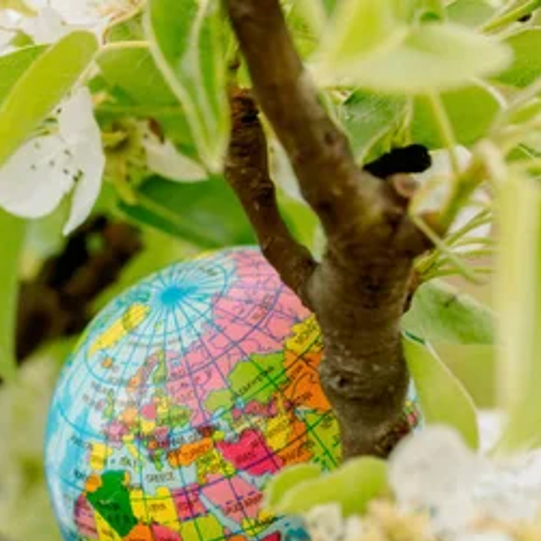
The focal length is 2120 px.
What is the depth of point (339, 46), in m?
0.30
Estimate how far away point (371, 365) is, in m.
0.35
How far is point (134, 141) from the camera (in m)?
0.46
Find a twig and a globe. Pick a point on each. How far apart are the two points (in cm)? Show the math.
Twig: at (264, 197), depth ≈ 37.0 cm
Globe: at (192, 451), depth ≈ 39.6 cm
Difference across the image ≈ 4.6 cm
Depth difference = 39.6 - 37.0 = 2.6 cm
Total distance = √(difference across the image² + depth difference²) = √(4.6² + 2.6²) = 5.3 cm
